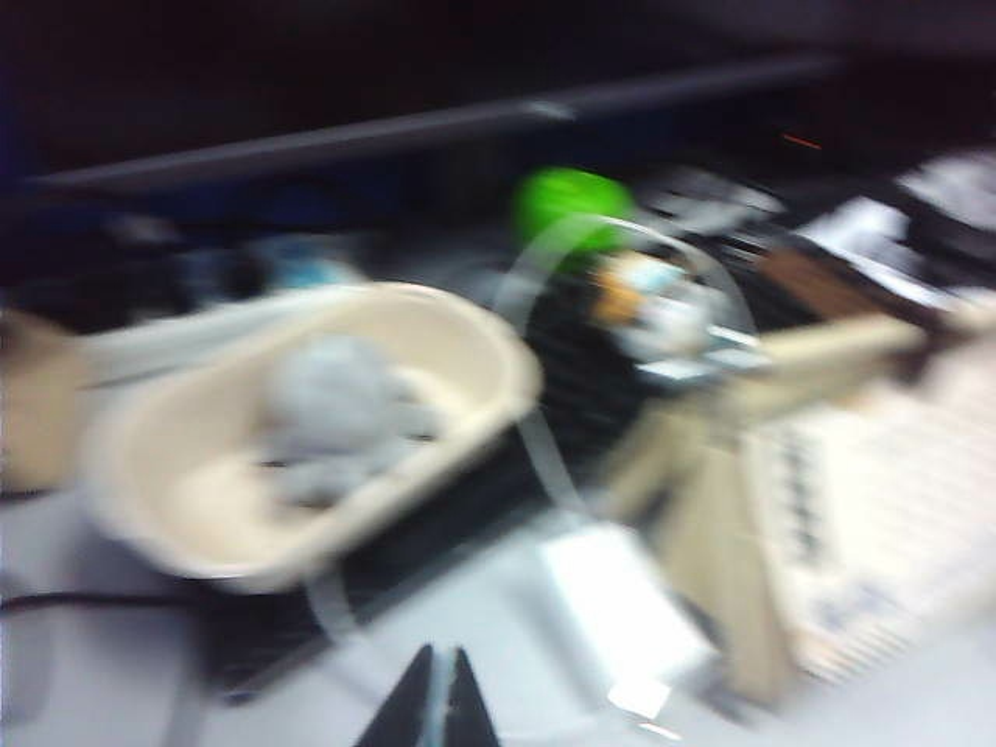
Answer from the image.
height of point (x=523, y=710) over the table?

roughly 0.0 centimeters

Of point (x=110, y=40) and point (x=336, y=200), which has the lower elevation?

point (x=336, y=200)

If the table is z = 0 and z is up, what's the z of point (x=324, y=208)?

roughly 1.6 centimeters

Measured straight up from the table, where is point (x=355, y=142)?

roughly 13.3 centimeters

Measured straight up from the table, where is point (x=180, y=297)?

roughly 3.8 centimeters

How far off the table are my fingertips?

roughly 21.6 centimeters

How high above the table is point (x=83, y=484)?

roughly 0.0 centimeters

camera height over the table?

roughly 30.7 centimeters

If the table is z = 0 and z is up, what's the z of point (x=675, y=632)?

roughly 3.2 centimeters

